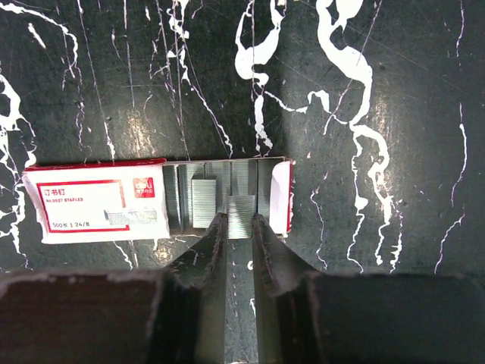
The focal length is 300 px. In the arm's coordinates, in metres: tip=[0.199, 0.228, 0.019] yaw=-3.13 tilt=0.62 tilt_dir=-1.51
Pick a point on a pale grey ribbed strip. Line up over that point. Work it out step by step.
Pale grey ribbed strip: at (202, 187)
Going straight down, the gripper lands at: (242, 223)
Gap right in the picture: about -0.020 m
Gap up in the picture: about 0.018 m
Picture right, in the arm's axes = (cos(yaw), sin(yaw)) = (cos(-3.13), sin(-3.13)) = (-1.000, -0.012)
Picture up, in the arm's axes = (-sin(yaw), cos(yaw)) = (0.012, -1.000)
Move = gap right * picture right + gap up * picture up = -0.020 * (-1.000, -0.012) + 0.018 * (0.012, -1.000) = (0.020, -0.018) m
Goal = tip + move = (0.199, 0.228) + (0.020, -0.018) = (0.219, 0.210) m
Distance to move = sqrt(0.020^2 + (-0.018)^2) = 0.027 m
Already lined up (within 0.02 m)? 0.027 >= 0.02, so no
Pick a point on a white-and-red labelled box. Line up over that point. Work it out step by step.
White-and-red labelled box: at (101, 201)
Going straight down, the gripper lands at: (242, 223)
Gap right in the picture: about -0.069 m
Gap up in the picture: about 0.013 m
Picture right, in the arm's axes = (cos(yaw), sin(yaw)) = (cos(-3.13), sin(-3.13)) = (-1.000, -0.012)
Picture up, in the arm's axes = (-sin(yaw), cos(yaw)) = (0.012, -1.000)
Move = gap right * picture right + gap up * picture up = -0.069 * (-1.000, -0.012) + 0.013 * (0.012, -1.000) = (0.069, -0.012) m
Goal = tip + move = (0.199, 0.228) + (0.069, -0.012) = (0.268, 0.216) m
Distance to move = sqrt(0.069^2 + (-0.012)^2) = 0.070 m
Already lined up (within 0.02 m)? 0.070 >= 0.02, so no
